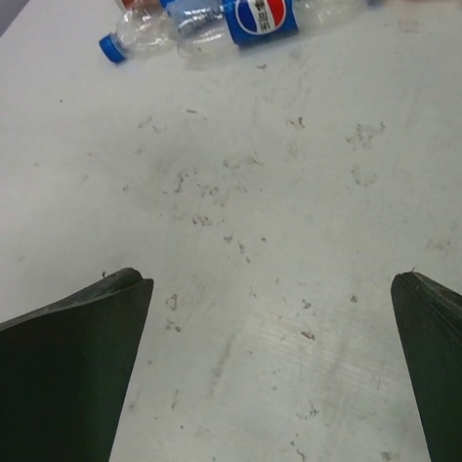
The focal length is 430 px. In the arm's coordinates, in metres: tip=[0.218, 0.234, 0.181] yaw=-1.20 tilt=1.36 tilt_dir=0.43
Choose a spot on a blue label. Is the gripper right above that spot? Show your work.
Blue label: pixel (259, 17)
Where the gripper would land: (340, 364)
Gap right in the picture ≈ -0.056 m
Gap up in the picture ≈ 0.349 m
Picture right, in the arm's axes = (cos(yaw), sin(yaw)) = (cos(-1.20), sin(-1.20)) = (0.362, -0.932)
Picture up, in the arm's axes = (-sin(yaw), cos(yaw)) = (0.932, 0.362)
Move = gap right × picture right + gap up × picture up = -0.056 × (0.362, -0.932) + 0.349 × (0.932, 0.362) = (0.305, 0.179) m
New position = tip + move = (0.218, 0.234) + (0.305, 0.179) = (0.523, 0.413) m
Length of the move = √(0.305² + 0.179²) = 0.354 m
Lined up (within 0.02 m)? 0.354 ≥ 0.02, so no
